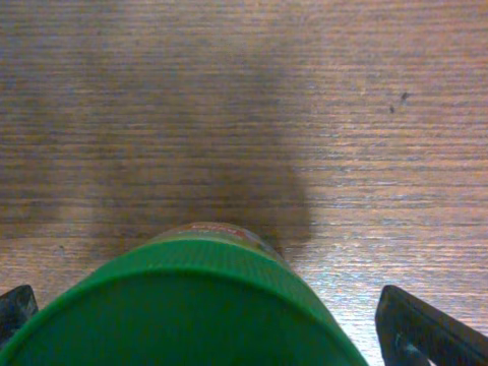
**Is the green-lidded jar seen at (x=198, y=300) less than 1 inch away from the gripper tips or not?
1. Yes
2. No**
2

